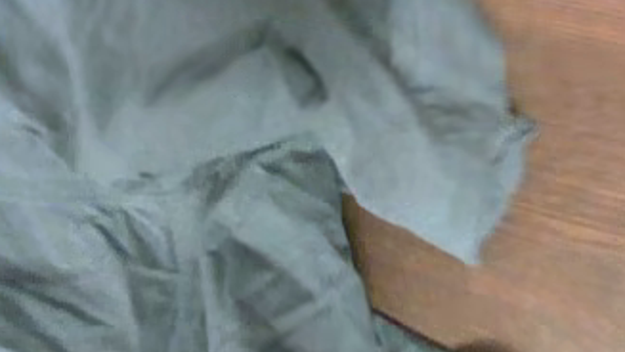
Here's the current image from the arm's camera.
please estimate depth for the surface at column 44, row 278 36.2 cm
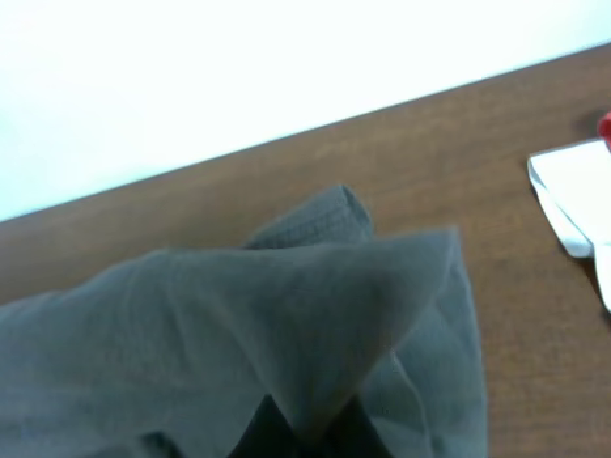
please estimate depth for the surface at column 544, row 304 20.8 cm
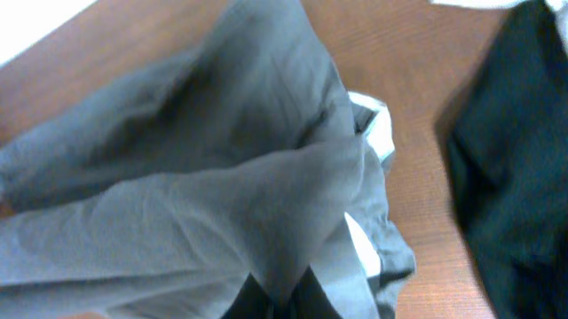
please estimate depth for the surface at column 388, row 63 24.1 cm
